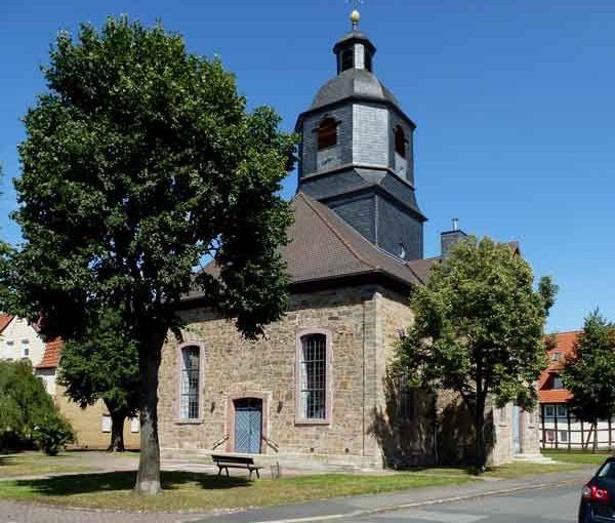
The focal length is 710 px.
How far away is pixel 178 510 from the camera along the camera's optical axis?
13305 mm

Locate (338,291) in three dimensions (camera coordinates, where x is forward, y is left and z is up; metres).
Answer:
(24.44, -1.08, -1.04)

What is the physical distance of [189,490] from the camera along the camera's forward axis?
1628 centimetres

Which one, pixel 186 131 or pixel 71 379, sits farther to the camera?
pixel 71 379

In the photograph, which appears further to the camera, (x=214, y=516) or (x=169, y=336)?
(x=169, y=336)

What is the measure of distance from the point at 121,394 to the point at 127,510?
22080 millimetres

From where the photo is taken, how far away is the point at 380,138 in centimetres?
2983

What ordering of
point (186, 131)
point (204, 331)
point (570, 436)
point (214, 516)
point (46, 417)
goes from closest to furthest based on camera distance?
1. point (214, 516)
2. point (186, 131)
3. point (204, 331)
4. point (46, 417)
5. point (570, 436)

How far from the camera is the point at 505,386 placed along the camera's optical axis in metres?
22.1

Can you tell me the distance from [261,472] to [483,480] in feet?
22.0

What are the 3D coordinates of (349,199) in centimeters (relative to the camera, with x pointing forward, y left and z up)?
(2950, -172, 258)

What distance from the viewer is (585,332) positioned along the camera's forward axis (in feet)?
141

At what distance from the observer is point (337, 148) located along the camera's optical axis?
30.1 meters

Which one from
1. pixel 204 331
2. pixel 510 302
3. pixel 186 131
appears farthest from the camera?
pixel 204 331

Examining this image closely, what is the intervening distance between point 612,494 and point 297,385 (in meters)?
16.6

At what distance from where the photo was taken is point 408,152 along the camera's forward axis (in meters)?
31.9

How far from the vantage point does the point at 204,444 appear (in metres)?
27.3

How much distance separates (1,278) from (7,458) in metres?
16.0

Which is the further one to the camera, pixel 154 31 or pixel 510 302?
pixel 510 302

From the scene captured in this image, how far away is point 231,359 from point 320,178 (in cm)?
873

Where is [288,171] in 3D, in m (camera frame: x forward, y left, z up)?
(17.25, 0.46, 2.18)

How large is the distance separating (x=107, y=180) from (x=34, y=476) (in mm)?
10013

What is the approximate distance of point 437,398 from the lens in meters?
27.7
